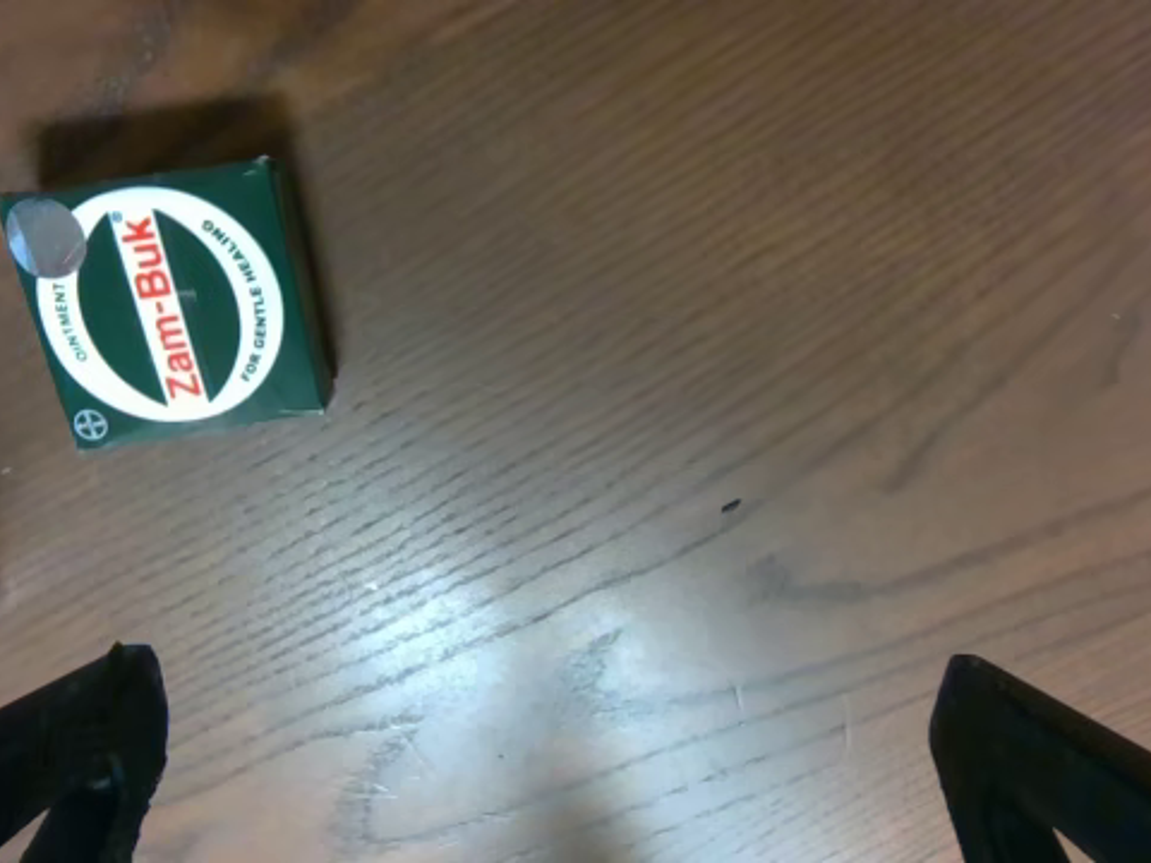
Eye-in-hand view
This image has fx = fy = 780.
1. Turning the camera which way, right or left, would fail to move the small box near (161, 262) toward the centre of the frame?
Right
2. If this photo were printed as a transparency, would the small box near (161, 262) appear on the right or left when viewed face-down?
Right
